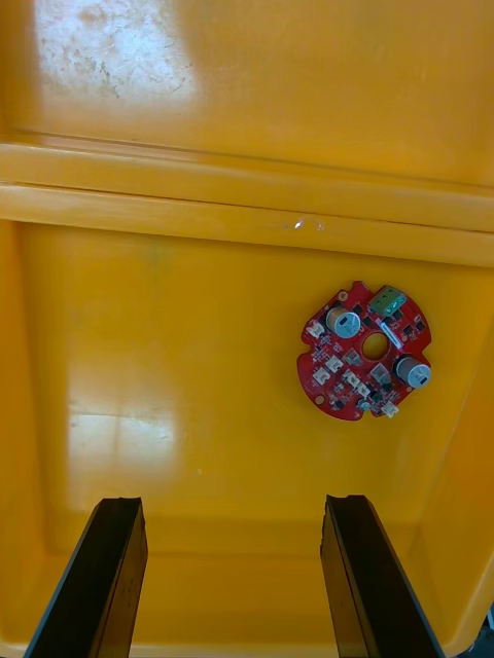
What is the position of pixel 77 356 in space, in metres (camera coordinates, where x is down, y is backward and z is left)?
(0.024, -0.259, 0.102)

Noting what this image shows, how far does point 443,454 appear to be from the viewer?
0.305 metres

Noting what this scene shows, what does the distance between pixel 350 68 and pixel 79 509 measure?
34.4 cm

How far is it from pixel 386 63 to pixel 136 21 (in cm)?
12.8

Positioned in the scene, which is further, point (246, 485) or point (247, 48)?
point (246, 485)

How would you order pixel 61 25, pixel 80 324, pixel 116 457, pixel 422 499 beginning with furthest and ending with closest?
pixel 422 499
pixel 116 457
pixel 80 324
pixel 61 25

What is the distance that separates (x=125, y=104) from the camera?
8.21 inches

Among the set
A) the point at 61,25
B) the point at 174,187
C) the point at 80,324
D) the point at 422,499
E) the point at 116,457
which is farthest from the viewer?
the point at 422,499

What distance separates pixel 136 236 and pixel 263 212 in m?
0.093

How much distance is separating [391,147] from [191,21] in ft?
0.402

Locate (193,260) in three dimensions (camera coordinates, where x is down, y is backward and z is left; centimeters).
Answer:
(-3.4, -23.9, 2.5)

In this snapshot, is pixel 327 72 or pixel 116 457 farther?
pixel 116 457

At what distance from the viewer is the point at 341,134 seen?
0.220 meters

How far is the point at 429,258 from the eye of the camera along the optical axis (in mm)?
181

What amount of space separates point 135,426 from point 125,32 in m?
0.232

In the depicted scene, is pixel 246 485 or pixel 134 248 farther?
pixel 246 485

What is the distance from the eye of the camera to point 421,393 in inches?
11.14

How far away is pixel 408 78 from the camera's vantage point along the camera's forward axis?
21.1cm

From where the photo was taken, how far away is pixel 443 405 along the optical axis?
0.945 ft

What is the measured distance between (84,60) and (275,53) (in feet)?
0.315

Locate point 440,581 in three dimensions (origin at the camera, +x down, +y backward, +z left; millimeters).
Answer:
(198, -301, -154)

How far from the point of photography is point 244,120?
21.5 cm

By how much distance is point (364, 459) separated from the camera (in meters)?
0.302
